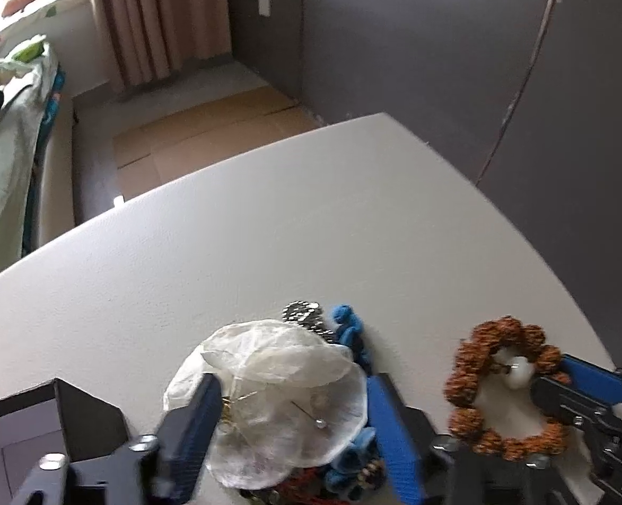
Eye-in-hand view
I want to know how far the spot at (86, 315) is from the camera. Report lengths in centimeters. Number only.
16.4

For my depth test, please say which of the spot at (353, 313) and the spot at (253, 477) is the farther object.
spot at (353, 313)

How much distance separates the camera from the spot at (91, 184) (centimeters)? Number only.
88.9

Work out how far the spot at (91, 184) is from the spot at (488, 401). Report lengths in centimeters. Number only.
114.8

